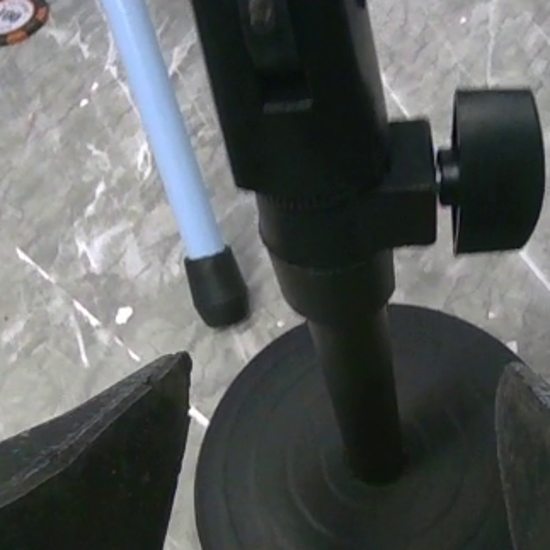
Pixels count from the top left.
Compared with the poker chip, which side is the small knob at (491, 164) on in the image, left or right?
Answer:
Right.
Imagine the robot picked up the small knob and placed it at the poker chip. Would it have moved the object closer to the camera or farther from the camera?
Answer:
Farther.
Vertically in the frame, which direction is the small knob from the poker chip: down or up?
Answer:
Down.
